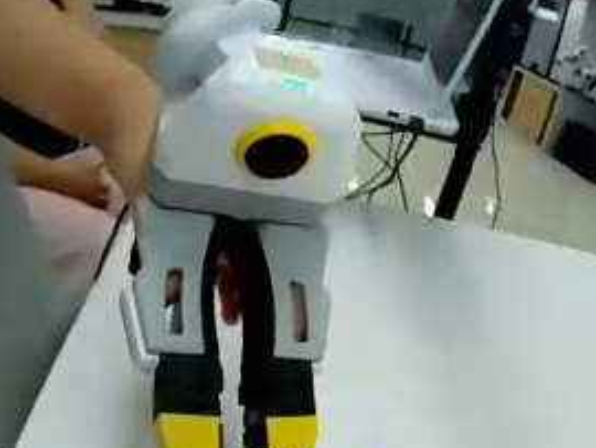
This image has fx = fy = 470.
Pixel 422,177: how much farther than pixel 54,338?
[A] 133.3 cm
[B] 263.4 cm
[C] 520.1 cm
[B]
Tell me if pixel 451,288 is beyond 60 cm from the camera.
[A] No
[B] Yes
[A]
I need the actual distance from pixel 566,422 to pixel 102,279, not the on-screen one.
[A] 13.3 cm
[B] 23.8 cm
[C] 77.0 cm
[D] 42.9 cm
[D]
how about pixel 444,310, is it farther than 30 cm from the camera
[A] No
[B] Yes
[B]
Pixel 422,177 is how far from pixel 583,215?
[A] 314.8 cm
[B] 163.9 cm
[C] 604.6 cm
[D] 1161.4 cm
[B]
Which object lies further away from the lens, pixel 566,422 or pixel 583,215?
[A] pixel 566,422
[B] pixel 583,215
[B]
